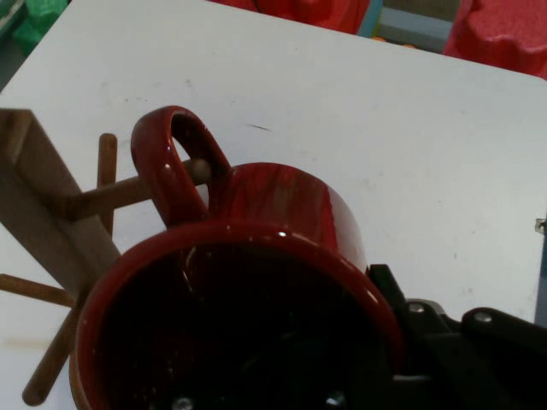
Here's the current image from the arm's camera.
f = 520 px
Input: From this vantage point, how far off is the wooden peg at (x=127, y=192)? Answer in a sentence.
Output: In camera coordinates, the wooden peg at (x=127, y=192) has a depth of 19.2 cm.
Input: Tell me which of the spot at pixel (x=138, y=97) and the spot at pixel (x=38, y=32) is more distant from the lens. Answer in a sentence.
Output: Depth comparison of the spot at pixel (x=138, y=97) and the spot at pixel (x=38, y=32): the farther is the spot at pixel (x=38, y=32).
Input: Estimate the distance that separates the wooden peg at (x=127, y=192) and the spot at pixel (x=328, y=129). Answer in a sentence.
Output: distance from the wooden peg at (x=127, y=192) to the spot at pixel (x=328, y=129) is roughly 39.9 cm
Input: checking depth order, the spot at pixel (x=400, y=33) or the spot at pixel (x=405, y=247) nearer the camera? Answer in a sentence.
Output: In the comparison between the spot at pixel (x=400, y=33) and the spot at pixel (x=405, y=247), the closer to the camera is the spot at pixel (x=405, y=247).
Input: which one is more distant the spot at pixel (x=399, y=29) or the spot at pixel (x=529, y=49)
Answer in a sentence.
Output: In terms of distance to the camera, between the spot at pixel (x=399, y=29) and the spot at pixel (x=529, y=49) the larger belongs to the spot at pixel (x=399, y=29).
